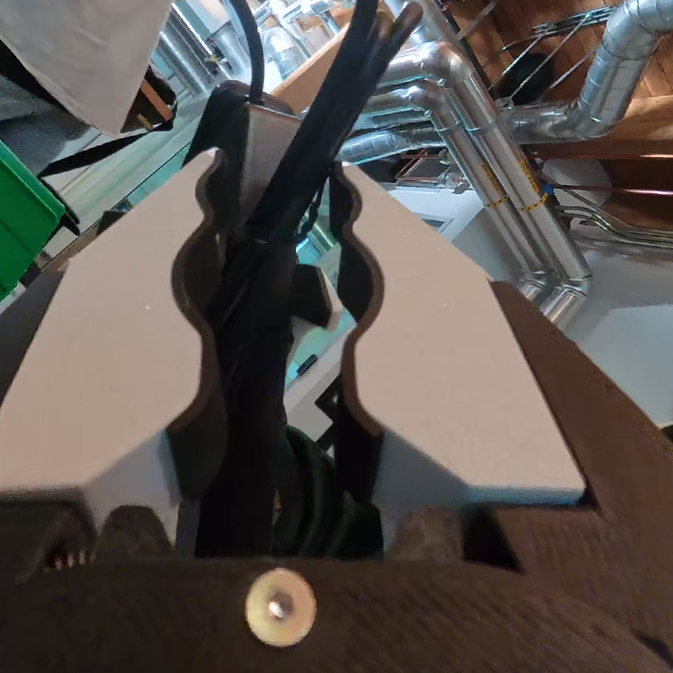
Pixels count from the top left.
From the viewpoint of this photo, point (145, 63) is 41.9 inches away.
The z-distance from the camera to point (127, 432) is 2.8 inches.
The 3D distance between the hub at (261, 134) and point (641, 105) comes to 143.1 inches.
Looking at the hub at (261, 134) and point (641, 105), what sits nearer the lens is the hub at (261, 134).
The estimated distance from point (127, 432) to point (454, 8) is 149.1 inches.
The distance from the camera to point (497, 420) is 3.0 inches.
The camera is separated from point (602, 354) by 126.6 inches.
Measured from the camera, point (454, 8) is 125.9 inches away.
